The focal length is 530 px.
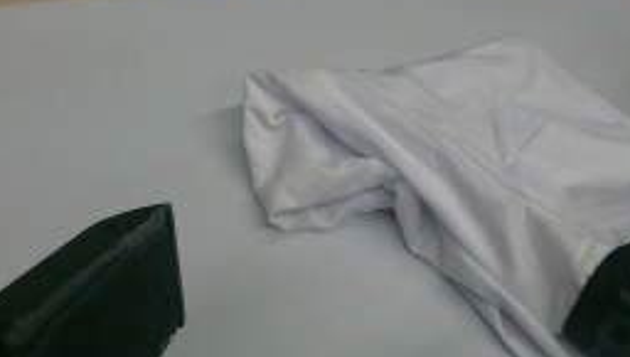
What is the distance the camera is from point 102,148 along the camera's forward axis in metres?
0.248

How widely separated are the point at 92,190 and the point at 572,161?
24.5 centimetres

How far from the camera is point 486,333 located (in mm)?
204

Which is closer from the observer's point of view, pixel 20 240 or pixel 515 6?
pixel 20 240

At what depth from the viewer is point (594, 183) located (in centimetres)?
27.9

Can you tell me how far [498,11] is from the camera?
0.417 metres

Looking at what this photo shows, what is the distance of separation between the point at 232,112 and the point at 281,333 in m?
0.125

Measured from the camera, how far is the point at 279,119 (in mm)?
270

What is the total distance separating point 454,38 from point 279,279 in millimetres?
240

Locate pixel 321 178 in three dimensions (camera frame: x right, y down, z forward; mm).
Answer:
(4, 0, 249)

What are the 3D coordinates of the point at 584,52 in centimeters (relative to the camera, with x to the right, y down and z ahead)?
(20.9, -9.8, 38.9)

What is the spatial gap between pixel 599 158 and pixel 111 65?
27.5cm

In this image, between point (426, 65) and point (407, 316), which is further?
point (426, 65)

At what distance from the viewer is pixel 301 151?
26.1 centimetres

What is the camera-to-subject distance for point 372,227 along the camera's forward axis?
0.772 ft

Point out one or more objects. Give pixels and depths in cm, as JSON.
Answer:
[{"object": "garment", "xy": [488, 176], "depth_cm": 24.8}]

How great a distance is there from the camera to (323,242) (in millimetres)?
227

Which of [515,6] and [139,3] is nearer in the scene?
[139,3]
